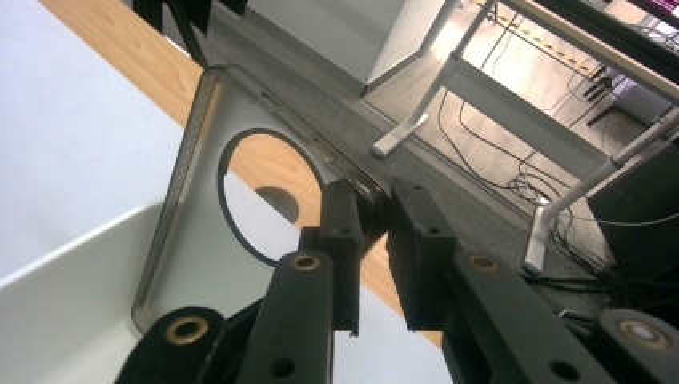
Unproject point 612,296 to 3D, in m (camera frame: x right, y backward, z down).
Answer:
(1.092, -1.378, 0.421)

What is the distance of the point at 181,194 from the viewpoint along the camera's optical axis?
151 millimetres

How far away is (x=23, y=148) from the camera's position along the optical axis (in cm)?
25.4

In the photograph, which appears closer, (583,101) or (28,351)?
(28,351)

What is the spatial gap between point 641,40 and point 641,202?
984 mm

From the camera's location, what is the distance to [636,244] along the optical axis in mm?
1325

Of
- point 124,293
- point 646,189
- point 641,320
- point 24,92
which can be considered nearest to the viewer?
point 641,320

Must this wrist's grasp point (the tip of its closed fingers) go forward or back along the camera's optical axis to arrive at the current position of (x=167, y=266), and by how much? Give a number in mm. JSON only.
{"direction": "forward", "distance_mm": 63}

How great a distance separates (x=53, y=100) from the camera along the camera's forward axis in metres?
0.29

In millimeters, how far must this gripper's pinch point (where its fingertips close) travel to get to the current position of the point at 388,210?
10

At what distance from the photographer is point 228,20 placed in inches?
67.46

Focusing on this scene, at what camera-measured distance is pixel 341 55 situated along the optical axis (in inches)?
64.40

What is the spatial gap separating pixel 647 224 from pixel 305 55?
1608 millimetres

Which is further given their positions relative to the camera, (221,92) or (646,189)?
(646,189)

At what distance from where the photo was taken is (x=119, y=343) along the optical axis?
0.641 ft

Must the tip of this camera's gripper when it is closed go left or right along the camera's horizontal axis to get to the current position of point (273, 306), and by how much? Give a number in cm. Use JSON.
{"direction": "left", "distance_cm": 2.0}

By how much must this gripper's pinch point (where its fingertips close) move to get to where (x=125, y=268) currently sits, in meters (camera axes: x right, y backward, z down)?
(-0.115, -0.059, 0.031)

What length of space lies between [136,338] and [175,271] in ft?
0.21

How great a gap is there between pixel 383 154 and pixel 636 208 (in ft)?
3.33

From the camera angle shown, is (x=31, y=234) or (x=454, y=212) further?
(x=454, y=212)

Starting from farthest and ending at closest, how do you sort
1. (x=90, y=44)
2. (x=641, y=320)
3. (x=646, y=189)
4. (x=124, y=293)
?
(x=646, y=189)
(x=90, y=44)
(x=124, y=293)
(x=641, y=320)

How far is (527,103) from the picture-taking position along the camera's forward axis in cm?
139.1

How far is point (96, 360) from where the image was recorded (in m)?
0.19

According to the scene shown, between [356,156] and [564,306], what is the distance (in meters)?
0.96

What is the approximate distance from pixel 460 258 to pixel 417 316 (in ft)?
0.06

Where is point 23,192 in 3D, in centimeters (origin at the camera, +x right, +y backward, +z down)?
(-21.4, -23.4, 0.1)

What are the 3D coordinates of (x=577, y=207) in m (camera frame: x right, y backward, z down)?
(1.158, -1.679, 0.076)
